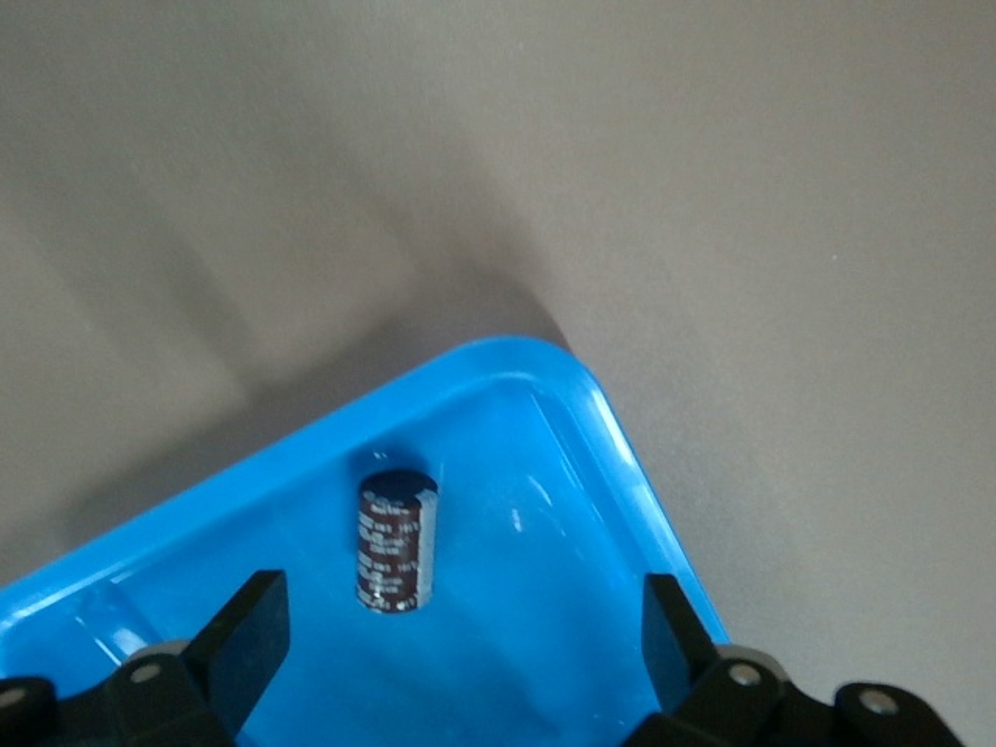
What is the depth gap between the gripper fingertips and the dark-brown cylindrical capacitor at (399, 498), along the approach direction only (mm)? Roughly 51 mm
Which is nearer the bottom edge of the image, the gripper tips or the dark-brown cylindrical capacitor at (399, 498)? The gripper tips
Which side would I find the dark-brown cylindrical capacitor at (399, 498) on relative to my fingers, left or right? Left
